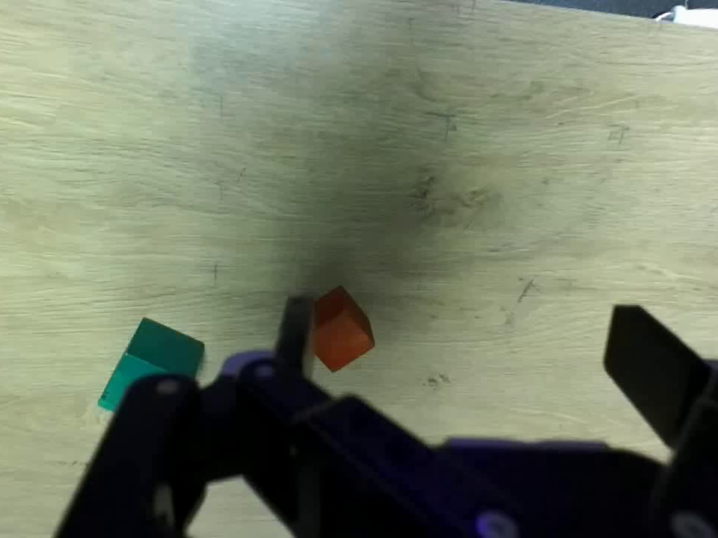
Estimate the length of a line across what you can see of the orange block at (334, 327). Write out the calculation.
Real size ≈ 5.3 cm
Endpoints: (316, 300), (355, 359)
Apparent size = √((355 − 316)² + (359 − 300)²) = 71 px
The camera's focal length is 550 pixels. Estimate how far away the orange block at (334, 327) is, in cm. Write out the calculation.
Depth = focal length × real size ÷ apparent size = 550 × 5.3 ÷ 71 = 41.1 cm
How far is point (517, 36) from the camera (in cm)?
35.5
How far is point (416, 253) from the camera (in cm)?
41.3
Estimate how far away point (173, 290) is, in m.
0.40
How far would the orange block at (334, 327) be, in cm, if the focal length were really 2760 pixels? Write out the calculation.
Depth = focal length × real size ÷ apparent size = 2760 × 5.3 ÷ 71 = 206.0 cm
